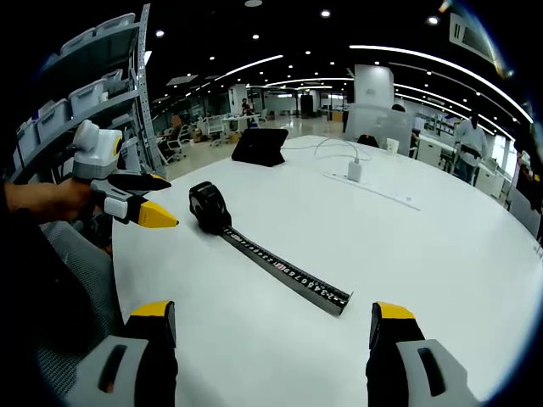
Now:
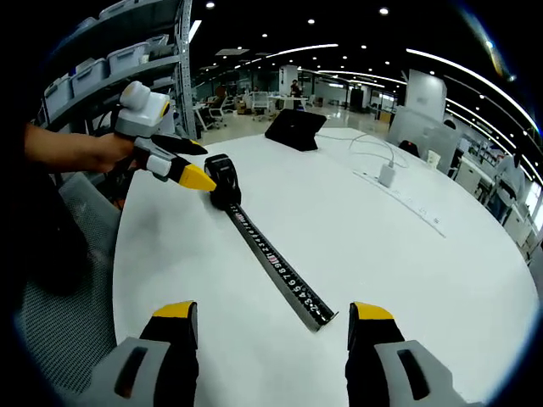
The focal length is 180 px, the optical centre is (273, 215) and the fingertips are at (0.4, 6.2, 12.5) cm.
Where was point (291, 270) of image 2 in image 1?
[300, 271]
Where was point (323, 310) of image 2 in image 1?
[340, 295]
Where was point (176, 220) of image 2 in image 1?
[173, 253]
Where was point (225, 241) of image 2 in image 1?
[228, 262]
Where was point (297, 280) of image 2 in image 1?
[308, 277]
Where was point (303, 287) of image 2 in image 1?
[315, 282]
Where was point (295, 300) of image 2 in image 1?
[312, 294]
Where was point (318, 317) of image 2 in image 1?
[337, 302]
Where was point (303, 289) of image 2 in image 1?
[316, 284]
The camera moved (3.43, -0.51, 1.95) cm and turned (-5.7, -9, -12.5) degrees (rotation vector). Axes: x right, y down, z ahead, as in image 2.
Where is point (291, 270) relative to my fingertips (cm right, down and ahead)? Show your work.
Match in image 1: (300, 271)
Lens distortion: small
With the camera's turn undone = (300, 271) rotated by (5.7, 9, 12.5) degrees = (317, 261)
Disparity in x = 317 - 291 = 26 px
Pixels from centre = 317 - 273 = 44 px
Depth = (focal length · move right - pixels from centre · move ahead) / disparity = (180 · 3.43 - 44 · 1.95) / 26 = (617.4 - 85.8) / 26 = 531.6 / 26 = 20.4 cm
Right of the camera ≈ 2.1 cm
Down from the camera ≈ 6.5 cm
Offset = (right, down, depth) - fingertips = (2.1, 6.5, 20.4) - (0.4, 6.2, 12.5) = (1.7, 0.3, 7.9) cm
Between the fingers? no
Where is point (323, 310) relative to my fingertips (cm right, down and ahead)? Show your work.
Match in image 1: (340, 295)
Lens distortion: noticeable, but triangulation still works here
With the camera's turn undone = (340, 295) rotated by (5.7, 9, 12.5) degrees = (352, 295)
Disparity in x = 352 - 323 = 29 px
Pixels from centre = 352 - 273 = 79 px
Depth = (focal length · move right - pixels from centre · move ahead) / disparity = (180 · 3.43 - 79 · 1.95) / 29 = (617.4 - 154.05) / 29 = 463.35 / 29 = 16.0 cm
Right of the camera ≈ 5.1 cm
Down from the camera ≈ 9.7 cm
Offset = (right, down, depth) - fingertips = (5.1, 9.7, 16.0) - (0.4, 6.2, 12.5) = (4.7, 3.5, 3.5) cm
Between the fingers? no
